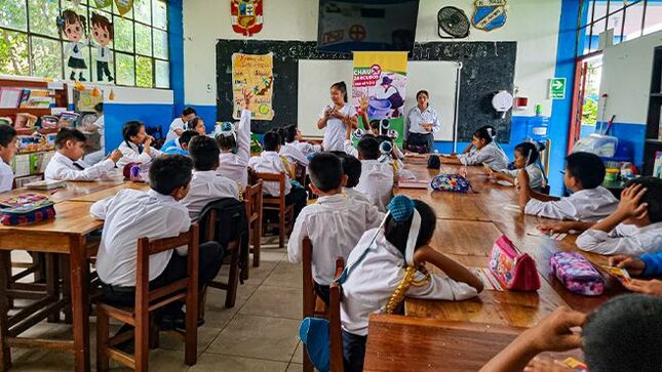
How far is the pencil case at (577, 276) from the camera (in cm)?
154.1
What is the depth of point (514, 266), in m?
1.533
